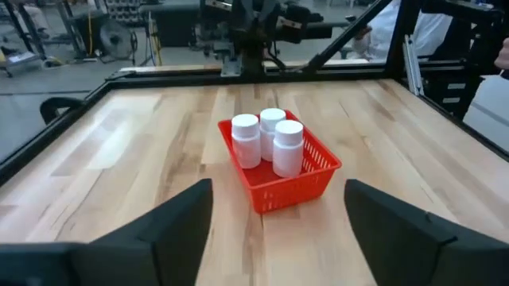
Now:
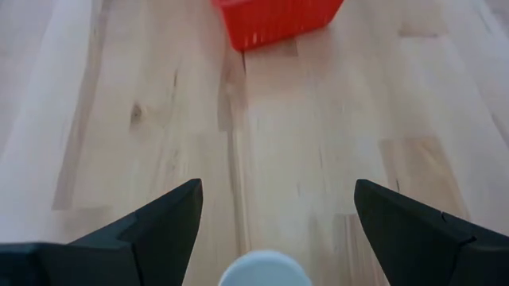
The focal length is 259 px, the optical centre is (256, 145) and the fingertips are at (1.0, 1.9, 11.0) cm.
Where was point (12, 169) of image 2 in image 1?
out of view
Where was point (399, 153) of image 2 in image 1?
out of view
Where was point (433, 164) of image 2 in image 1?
out of view
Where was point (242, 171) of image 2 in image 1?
out of view
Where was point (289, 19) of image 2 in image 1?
[294, 194]
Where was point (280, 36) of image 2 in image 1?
[287, 204]
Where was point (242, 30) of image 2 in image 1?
[262, 201]
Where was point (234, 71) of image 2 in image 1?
[255, 227]
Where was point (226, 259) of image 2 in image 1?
out of view
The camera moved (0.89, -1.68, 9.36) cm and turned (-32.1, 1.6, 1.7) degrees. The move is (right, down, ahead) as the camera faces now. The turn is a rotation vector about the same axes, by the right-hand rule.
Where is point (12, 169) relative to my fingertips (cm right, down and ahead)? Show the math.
Same point in image 1: out of view, so can't triangulate
Depth ≈ 19.4 cm
Right of the camera ≈ -18.6 cm
Down from the camera ≈ 1.8 cm
From the fingertips = (right, down, depth) - fingertips = (-18.6, 1.8, 19.4) - (1.0, 1.9, 11.0) = (-19.6, -0.1, 8.4) cm
Between the fingers? no
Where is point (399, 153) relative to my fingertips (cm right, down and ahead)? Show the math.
Same point in image 1: out of view, so can't triangulate
Depth ≈ 19.6 cm
Right of the camera = (x - centre x) * depth / focal length = (399 - 256) * 19.6 / 259 = 10.8 cm
Down from the camera = (y - centre y) * depth / focal length = (153 - 145) * 19.6 / 259 = 0.6 cm
From the fingertips = (right, down, depth) - fingertips = (10.8, 0.6, 19.6) - (1.0, 1.9, 11.0) = (9.8, -1.3, 8.6) cm
Between the fingers? no
